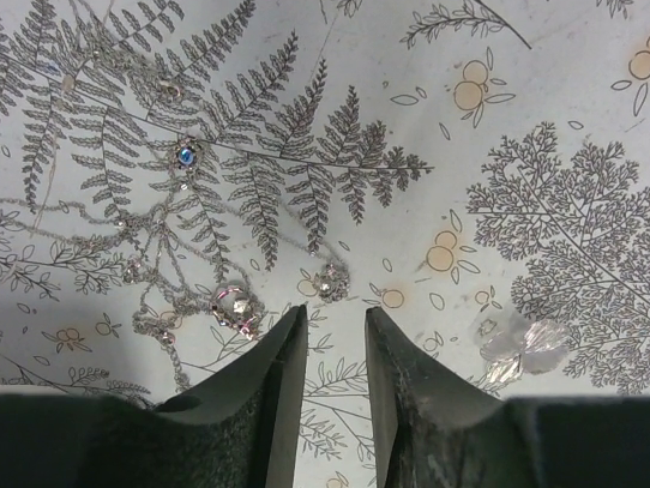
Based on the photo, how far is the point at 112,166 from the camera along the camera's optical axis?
6.61 inches

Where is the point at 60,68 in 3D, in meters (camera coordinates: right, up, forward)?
(-0.087, 0.058, 0.158)

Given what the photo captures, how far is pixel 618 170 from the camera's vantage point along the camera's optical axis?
0.169 m

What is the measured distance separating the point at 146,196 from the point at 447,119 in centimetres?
11.0

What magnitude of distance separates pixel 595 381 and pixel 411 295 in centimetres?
9.3

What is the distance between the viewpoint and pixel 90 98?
161 mm

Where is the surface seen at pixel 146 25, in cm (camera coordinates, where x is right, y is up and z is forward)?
(-5.8, 7.1, 15.4)

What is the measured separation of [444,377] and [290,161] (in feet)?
0.337

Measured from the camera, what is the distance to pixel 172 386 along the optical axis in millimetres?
196

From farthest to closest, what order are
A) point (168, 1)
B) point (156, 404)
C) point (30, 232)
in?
point (156, 404), point (30, 232), point (168, 1)

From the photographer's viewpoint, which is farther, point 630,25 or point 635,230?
point 635,230

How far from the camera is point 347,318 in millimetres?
187

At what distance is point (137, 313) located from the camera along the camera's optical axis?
18.5 centimetres

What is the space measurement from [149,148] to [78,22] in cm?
4.4

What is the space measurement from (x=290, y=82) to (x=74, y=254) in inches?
4.05

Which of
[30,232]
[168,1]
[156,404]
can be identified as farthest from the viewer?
[156,404]

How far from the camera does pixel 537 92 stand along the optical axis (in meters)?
0.161

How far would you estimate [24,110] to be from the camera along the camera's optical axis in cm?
16.2

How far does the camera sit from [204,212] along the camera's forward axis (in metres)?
0.173

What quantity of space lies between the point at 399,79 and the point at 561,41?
56 millimetres

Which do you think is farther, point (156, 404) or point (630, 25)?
point (156, 404)

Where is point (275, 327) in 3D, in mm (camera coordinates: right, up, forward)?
(-13, -21, 119)
